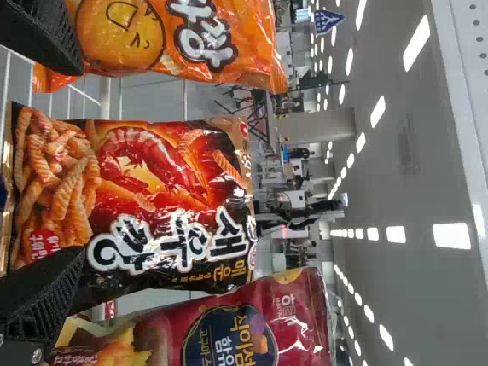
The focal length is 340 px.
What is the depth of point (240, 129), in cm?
32.4
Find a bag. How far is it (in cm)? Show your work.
Position in the image: (155, 195)
Edges: (5, 203), (253, 219)
Size in the image = √((253 - 5)² + (219 - 203)²) = 249 px
Physical size ≈ 19.3 cm
Depth = focal length × physical size / size in the image = 340 × 19.3 / 249 = 26.4 cm
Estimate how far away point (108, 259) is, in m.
0.236
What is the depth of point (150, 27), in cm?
28.9
